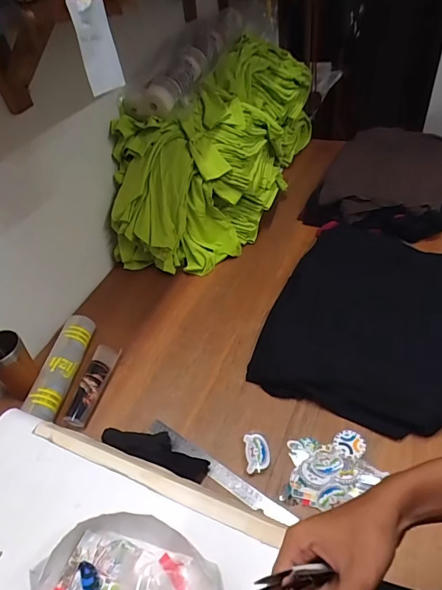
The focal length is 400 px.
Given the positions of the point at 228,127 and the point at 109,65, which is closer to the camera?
the point at 109,65

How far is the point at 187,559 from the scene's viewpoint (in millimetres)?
466

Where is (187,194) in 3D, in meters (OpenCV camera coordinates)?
(-0.083, -0.252, 1.006)

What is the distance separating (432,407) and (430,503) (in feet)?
1.44

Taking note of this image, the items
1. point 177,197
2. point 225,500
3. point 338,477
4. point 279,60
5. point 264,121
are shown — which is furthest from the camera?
point 279,60

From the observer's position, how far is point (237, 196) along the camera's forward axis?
1.06m

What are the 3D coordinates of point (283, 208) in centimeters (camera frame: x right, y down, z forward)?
(19.6, -27.1, 125.9)

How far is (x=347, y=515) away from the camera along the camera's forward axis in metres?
0.35

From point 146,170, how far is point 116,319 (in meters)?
0.38

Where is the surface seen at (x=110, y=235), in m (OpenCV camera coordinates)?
(-0.296, -0.159, 1.074)

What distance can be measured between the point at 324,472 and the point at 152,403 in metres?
0.35

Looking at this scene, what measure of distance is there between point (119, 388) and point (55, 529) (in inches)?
14.28

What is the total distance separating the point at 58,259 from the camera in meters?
0.89

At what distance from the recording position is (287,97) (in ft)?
4.09

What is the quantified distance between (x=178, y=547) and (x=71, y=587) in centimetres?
12.2

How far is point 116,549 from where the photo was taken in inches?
18.67

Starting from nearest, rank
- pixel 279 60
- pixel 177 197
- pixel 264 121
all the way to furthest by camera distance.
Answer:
pixel 177 197 < pixel 264 121 < pixel 279 60

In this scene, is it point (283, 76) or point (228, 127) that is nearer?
point (228, 127)

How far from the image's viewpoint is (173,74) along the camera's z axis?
41.13 inches

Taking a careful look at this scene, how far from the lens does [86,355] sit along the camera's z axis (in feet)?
3.05

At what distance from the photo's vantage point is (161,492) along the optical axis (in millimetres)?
529

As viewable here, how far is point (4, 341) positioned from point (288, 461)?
0.59 m

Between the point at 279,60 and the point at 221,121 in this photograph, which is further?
the point at 279,60
